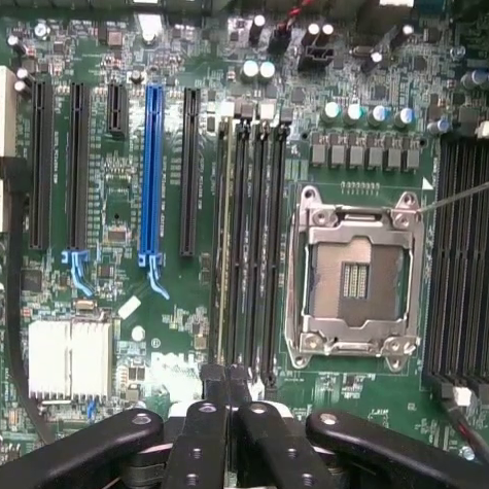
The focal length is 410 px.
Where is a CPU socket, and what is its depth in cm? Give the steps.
Pixel: (354, 257)
Endpoints: (351, 355), (357, 207)
Span in pixels = sqrt((357 - 351)^2 + (355 - 207)^2) = 148 px
Real span ≈ 8.4 cm
Distance from the camera = focal length * real span / span in pixels = 410 * 8.4 / 148 = 23.3 cm
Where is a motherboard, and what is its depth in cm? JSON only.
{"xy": [240, 169], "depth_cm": 22.5}
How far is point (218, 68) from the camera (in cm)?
22.4
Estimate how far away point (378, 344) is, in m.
0.229
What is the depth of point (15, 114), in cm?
22.3
